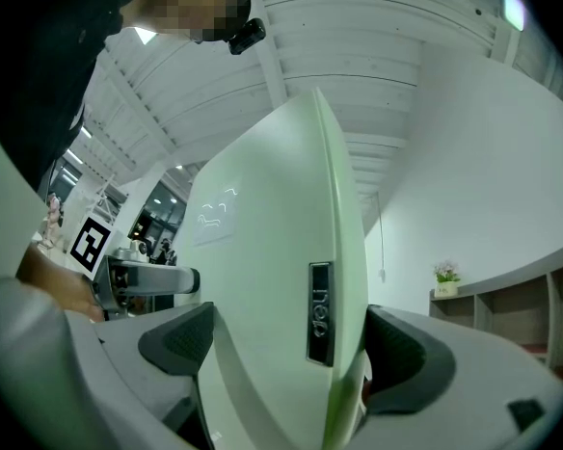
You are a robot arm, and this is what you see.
Relative to the camera, pixel x=387, y=118 sits at a depth of 1.17 meters.
The real-world distance between pixel x=360, y=149 and pixel x=366, y=205 is approximately 1.29 meters.
Measured from the camera, pixel x=375, y=146 is 1.57 meters away.
From pixel x=181, y=141 to pixel x=375, y=146 it is 3.14 meters.
Taking pixel x=402, y=188 as the reference, pixel x=366, y=205 is farther away by 1.28 meters.
In camera coordinates, pixel x=360, y=149 has a depth of 1.70 meters.
Pixel x=387, y=118 and pixel x=402, y=188 are 0.81 meters apart.
